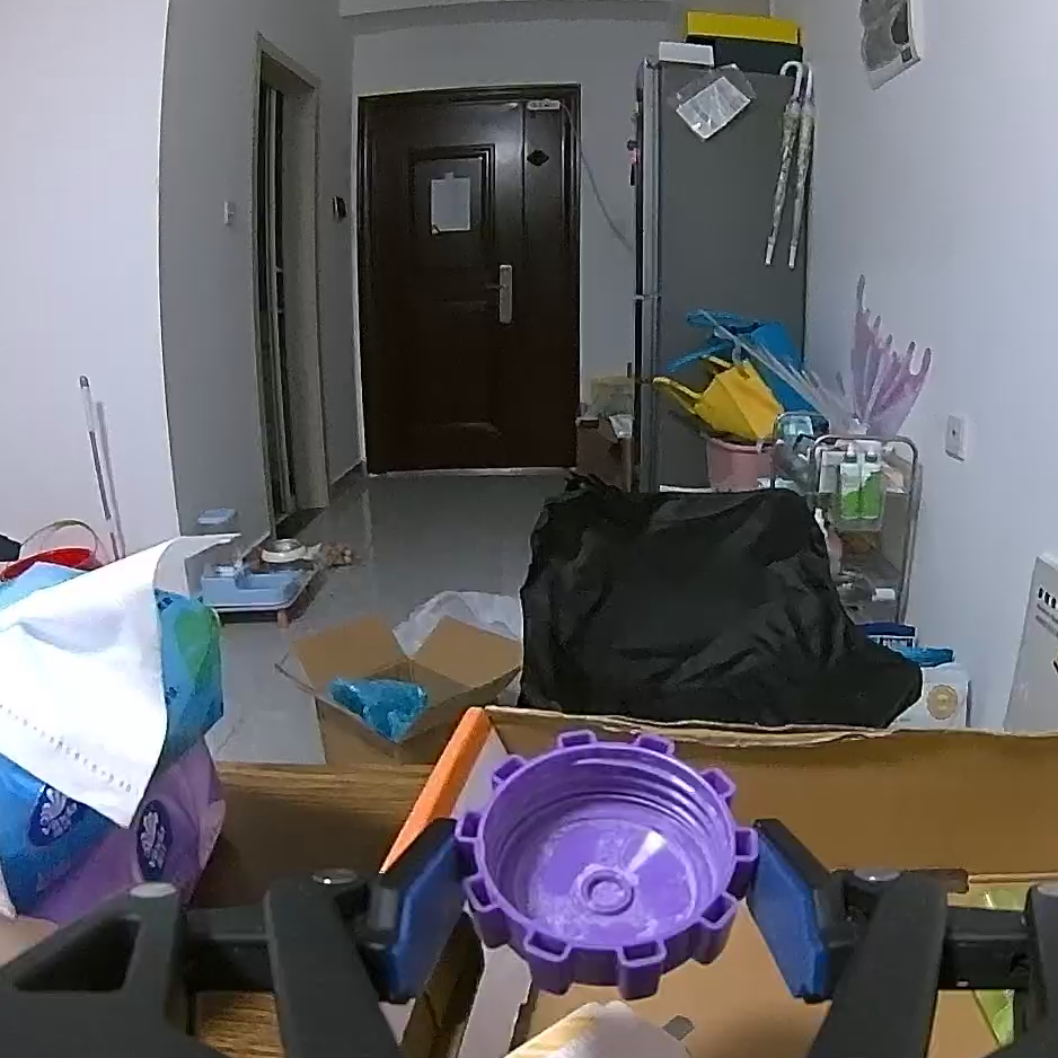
the cardboard box at column 466, row 666 depth: 1684 mm.
true width of the purple lid: 48 mm.
